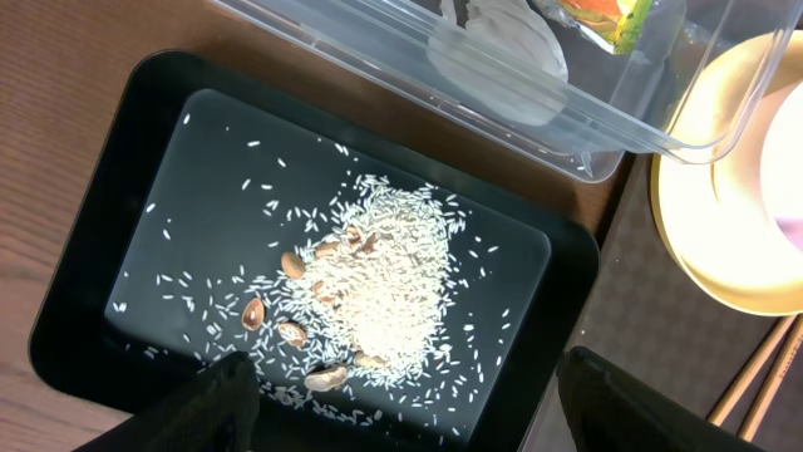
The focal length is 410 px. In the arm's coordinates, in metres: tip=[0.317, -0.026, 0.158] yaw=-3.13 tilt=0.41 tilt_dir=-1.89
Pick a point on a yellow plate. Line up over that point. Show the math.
Yellow plate: pixel (750, 278)
Spot straight below the gripper: (366, 262)
Error right in the picture ≈ 0.274 m
Error up in the picture ≈ -0.014 m
Picture right, in the arm's axes = (cos(yaw), sin(yaw)) = (cos(-3.13), sin(-3.13)) = (-1.000, -0.012)
Picture up, in the arm's axes = (-sin(yaw), cos(yaw)) = (0.012, -1.000)
Move = error right * picture right + error up * picture up = 0.274 * (-1.000, -0.012) + (-0.014) * (0.012, -1.000) = (-0.274, 0.011) m
New position = tip + move = (0.317, -0.026) + (-0.274, 0.011) = (0.043, -0.015) m
Length of the move = sqrt((-0.274)^2 + 0.011^2) = 0.274 m
Lined up before the move (within 0.02 m)? 0.274 >= 0.02, so no
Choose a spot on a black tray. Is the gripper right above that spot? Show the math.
Black tray: pixel (90, 363)
Spot straight below the gripper: (366, 262)
Error right in the picture ≈ -0.160 m
Error up in the picture ≈ -0.057 m
Picture right, in the arm's axes = (cos(yaw), sin(yaw)) = (cos(-3.13), sin(-3.13)) = (-1.000, -0.012)
Picture up, in the arm's axes = (-sin(yaw), cos(yaw)) = (0.012, -1.000)
Move = error right * picture right + error up * picture up = -0.160 * (-1.000, -0.012) + (-0.057) * (0.012, -1.000) = (0.159, 0.059) m
New position = tip + move = (0.317, -0.026) + (0.159, 0.059) = (0.476, 0.033) m
Length of the move = sqrt(0.159^2 + 0.059^2) = 0.170 m
Lined up (within 0.02 m)? 0.170 >= 0.02, so no
